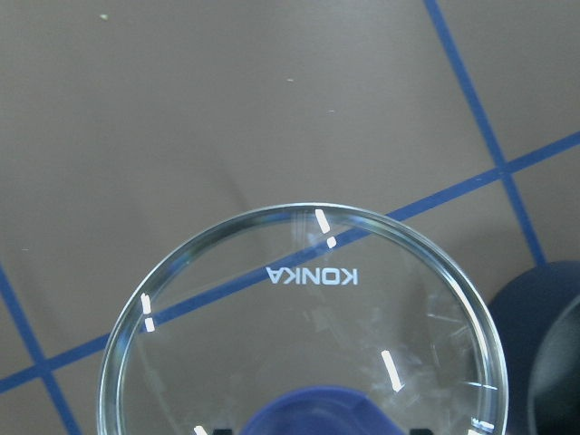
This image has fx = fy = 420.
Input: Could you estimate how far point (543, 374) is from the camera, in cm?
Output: Somewhere near 34.9 centimeters.
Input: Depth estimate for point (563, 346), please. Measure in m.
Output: It's 0.349 meters away.
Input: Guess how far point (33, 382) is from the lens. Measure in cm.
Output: I'd say 32.6 centimeters.
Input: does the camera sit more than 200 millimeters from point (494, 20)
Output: Yep.
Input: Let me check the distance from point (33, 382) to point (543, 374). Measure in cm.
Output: About 41.2 centimeters, straight-line.
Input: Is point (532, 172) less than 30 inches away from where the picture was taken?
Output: Yep.
